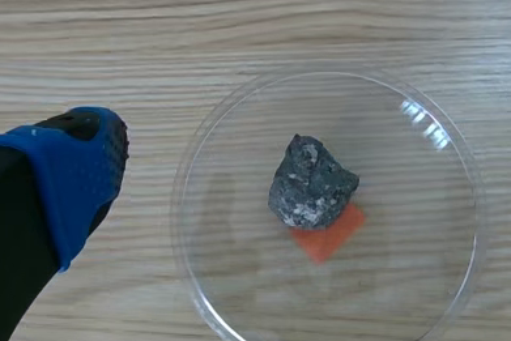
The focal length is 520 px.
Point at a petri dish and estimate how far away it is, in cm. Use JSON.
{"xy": [362, 310], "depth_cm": 15.5}
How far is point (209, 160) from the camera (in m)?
0.171
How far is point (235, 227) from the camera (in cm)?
16.5
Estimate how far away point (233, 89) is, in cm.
17.5
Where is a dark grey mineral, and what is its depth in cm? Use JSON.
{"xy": [313, 188], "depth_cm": 15.5}
